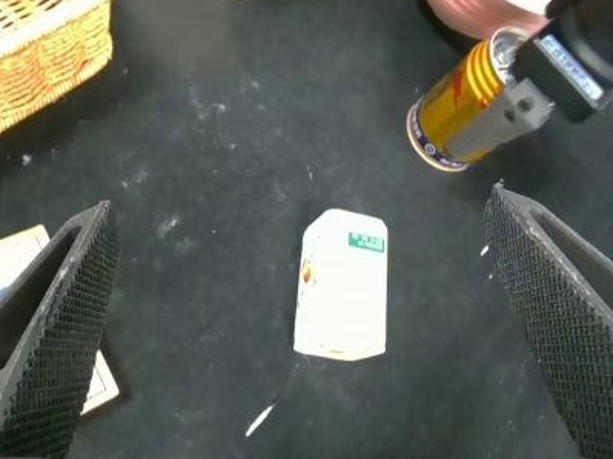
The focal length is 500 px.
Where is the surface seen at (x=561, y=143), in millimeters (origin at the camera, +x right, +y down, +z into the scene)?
(222, -76, 455)

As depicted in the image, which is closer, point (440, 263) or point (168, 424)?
point (168, 424)

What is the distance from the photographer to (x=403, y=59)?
416mm

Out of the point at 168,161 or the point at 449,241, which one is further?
the point at 449,241

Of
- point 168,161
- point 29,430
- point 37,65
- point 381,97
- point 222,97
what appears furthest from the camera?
point 381,97

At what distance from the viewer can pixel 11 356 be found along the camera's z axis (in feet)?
0.236

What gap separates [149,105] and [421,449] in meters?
0.273

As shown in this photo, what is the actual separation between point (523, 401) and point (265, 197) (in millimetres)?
221

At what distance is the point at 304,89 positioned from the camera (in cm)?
36.6

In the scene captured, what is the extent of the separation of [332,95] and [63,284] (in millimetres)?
315

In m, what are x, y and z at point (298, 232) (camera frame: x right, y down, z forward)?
(-0.006, 0.002, 0.326)

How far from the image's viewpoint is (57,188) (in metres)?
0.274

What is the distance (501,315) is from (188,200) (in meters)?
0.234

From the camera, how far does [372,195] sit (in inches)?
14.12

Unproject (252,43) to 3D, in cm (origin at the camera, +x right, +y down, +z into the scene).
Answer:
(-4.0, -13.7, 36.2)

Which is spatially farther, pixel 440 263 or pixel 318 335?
pixel 440 263

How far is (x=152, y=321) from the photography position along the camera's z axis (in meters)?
0.271

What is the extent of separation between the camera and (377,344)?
0.900ft

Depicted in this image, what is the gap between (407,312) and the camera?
337 millimetres

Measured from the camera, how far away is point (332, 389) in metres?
0.298

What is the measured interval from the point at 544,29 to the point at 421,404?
22.7cm

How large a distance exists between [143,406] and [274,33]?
276mm

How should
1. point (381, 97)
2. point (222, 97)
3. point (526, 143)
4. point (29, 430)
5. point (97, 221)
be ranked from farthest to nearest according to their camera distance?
point (526, 143) → point (381, 97) → point (222, 97) → point (97, 221) → point (29, 430)
